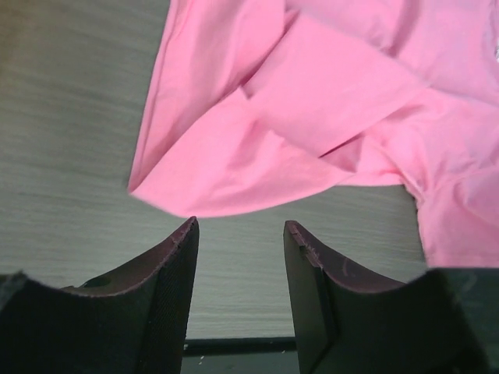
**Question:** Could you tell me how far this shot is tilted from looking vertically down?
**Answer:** 24 deg.

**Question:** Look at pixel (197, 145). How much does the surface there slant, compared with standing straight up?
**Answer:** 61 deg.

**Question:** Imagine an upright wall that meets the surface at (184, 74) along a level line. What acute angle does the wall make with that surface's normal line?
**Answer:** 0 deg.

